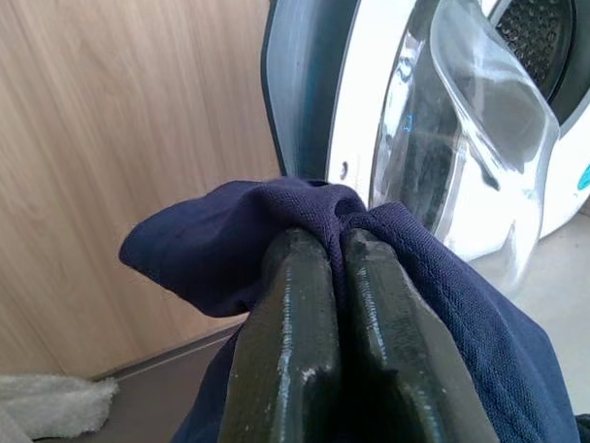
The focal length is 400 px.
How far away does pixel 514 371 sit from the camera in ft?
0.28

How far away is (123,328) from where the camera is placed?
67.5cm

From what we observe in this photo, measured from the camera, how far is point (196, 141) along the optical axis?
559 millimetres

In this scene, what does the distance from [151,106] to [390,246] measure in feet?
1.63

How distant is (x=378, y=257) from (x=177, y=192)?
21.77 inches

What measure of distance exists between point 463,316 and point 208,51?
1.654ft

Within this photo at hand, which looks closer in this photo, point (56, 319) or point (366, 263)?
point (366, 263)

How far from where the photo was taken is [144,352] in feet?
2.33

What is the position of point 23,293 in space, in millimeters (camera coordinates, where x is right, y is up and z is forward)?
(-396, -105, 577)

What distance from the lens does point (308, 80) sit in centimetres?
22.2

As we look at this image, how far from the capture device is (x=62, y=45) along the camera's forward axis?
0.44m

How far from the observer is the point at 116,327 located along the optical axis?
2.194ft

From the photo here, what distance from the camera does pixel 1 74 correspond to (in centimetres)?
43.7

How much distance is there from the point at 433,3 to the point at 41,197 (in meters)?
0.51

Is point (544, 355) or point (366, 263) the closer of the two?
point (366, 263)

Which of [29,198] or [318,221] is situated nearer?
[318,221]

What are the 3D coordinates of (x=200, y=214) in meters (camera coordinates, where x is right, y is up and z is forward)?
(-0.032, 0.003, 0.132)

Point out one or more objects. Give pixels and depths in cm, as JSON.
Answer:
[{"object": "navy garment", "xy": [417, 270], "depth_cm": 9.0}]
